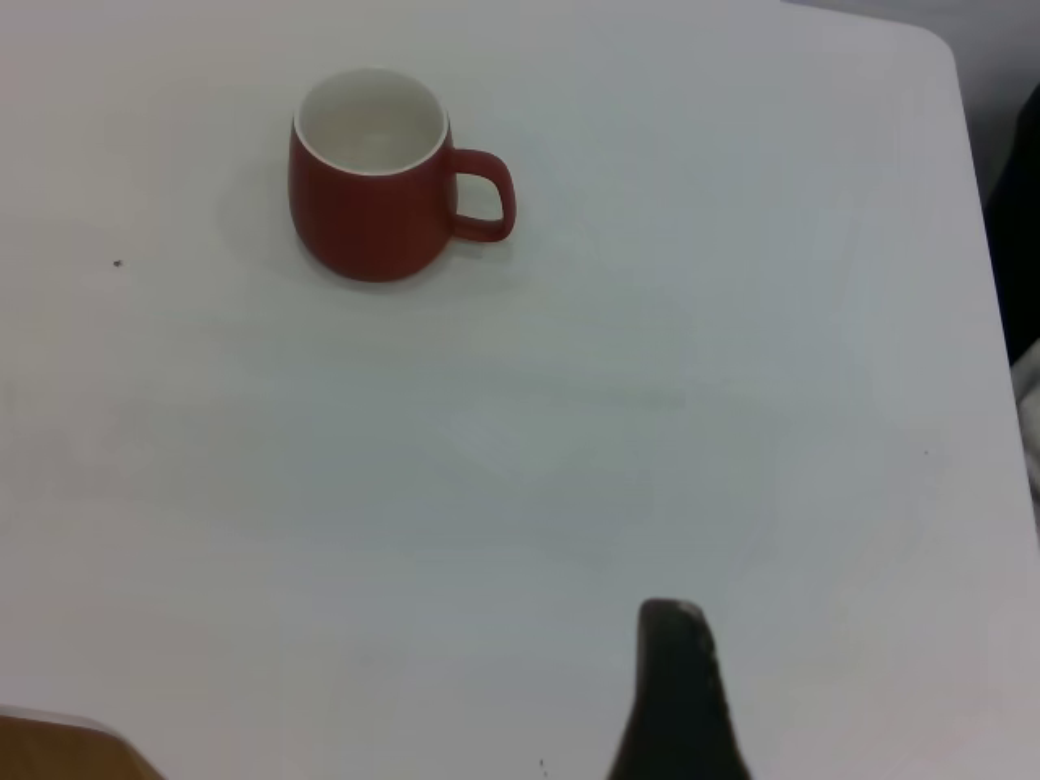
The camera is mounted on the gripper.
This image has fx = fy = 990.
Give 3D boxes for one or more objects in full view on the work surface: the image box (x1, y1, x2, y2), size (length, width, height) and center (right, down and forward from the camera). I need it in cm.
- red mug: [289, 68, 515, 281]; [11.6, 9.5, 8.1]; [-7.2, -11.4, 54.8] cm

